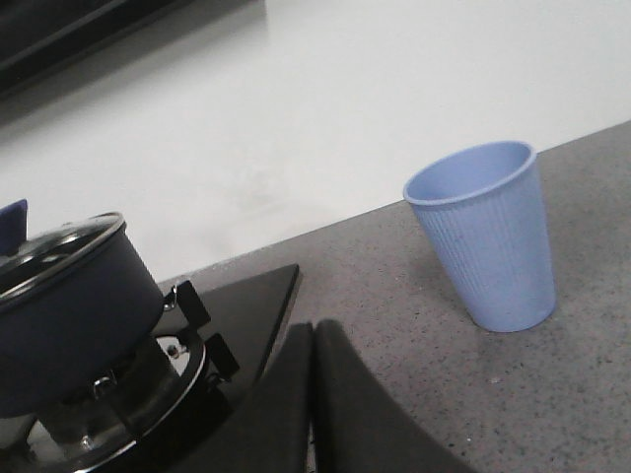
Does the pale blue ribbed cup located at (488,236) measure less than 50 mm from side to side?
No.
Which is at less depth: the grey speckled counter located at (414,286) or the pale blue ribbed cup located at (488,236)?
The pale blue ribbed cup.
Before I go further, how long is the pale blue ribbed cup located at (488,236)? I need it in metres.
Roughly 0.124 m.
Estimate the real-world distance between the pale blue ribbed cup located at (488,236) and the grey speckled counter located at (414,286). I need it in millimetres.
Roughly 146 mm.
